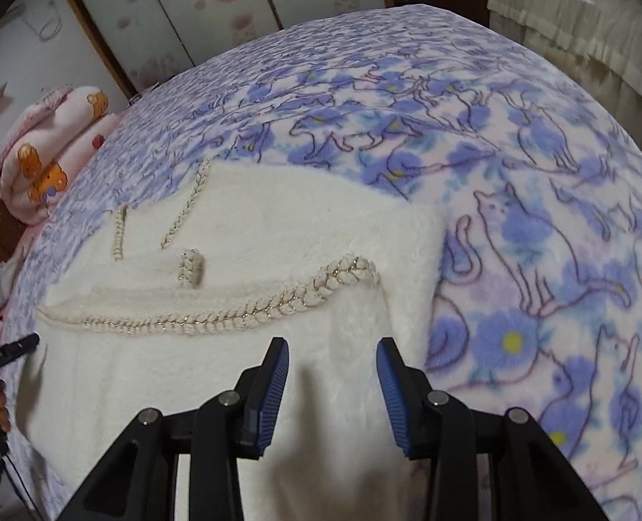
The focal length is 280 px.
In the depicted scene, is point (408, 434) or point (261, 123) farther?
point (261, 123)

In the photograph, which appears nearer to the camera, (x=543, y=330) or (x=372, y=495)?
(x=372, y=495)

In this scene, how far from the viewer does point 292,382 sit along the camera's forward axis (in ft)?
0.465

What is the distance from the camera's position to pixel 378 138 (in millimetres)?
259

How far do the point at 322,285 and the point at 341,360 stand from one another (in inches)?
1.71

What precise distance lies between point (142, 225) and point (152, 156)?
0.243m

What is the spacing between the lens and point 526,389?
11.6 centimetres

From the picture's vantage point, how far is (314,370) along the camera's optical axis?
142mm

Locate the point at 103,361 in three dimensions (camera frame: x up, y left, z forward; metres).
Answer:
(-0.088, 0.201, 0.185)

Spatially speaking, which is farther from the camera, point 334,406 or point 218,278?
point 218,278

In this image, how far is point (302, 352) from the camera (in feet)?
0.490

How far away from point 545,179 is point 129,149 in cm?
84.5

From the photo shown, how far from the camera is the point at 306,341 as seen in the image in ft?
0.499

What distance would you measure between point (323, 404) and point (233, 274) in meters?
0.123

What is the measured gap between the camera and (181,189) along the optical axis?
0.311 meters

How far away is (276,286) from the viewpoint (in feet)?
0.589

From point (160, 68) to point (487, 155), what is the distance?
2392 millimetres

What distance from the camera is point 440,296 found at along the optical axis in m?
0.163

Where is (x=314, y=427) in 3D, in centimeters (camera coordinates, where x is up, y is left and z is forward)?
(-8.6, 0.4, 12.5)

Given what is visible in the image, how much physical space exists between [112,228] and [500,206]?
18.41 inches

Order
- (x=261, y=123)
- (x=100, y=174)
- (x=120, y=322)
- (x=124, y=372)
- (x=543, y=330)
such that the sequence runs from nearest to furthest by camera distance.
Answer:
(x=543, y=330)
(x=124, y=372)
(x=120, y=322)
(x=261, y=123)
(x=100, y=174)

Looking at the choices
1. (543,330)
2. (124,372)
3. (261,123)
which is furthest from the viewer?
(261,123)

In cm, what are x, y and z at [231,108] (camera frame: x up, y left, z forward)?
(28.0, 16.6, 43.8)
